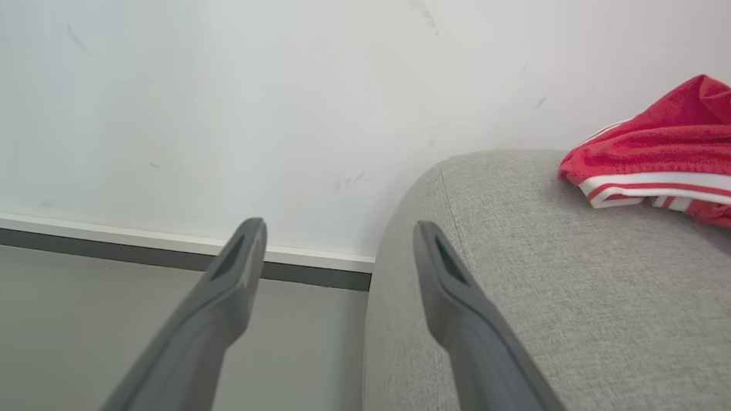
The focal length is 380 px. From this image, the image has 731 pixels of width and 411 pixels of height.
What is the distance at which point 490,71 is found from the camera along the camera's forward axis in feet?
1.480

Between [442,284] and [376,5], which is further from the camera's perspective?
[376,5]

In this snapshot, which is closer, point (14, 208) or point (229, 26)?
point (229, 26)

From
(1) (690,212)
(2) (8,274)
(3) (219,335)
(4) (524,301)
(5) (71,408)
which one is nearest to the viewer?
(3) (219,335)

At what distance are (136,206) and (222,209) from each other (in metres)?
0.141

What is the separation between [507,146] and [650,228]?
0.963ft

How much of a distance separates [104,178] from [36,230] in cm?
18.2

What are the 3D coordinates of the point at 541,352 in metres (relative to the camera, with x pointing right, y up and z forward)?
(0.076, -0.064, 0.166)

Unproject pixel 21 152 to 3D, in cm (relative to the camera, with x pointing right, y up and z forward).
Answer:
(-52.1, 8.1, 52.0)

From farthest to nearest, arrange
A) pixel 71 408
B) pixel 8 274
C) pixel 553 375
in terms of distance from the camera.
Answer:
1. pixel 8 274
2. pixel 71 408
3. pixel 553 375

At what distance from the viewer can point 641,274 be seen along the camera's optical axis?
19.2cm

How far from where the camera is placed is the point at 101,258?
60.1 cm

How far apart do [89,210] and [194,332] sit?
652mm

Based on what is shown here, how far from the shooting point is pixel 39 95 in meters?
0.475

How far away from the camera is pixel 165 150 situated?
1.688 feet

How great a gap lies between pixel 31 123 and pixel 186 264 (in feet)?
0.995

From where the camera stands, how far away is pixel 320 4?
0.416 m

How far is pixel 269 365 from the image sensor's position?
498 mm

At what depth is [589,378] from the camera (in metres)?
0.152

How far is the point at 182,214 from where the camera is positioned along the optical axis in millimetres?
574

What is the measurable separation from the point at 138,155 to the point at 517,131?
524 millimetres

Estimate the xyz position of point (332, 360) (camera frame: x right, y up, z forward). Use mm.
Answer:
(-49, -217, 520)

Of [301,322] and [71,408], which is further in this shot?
[301,322]
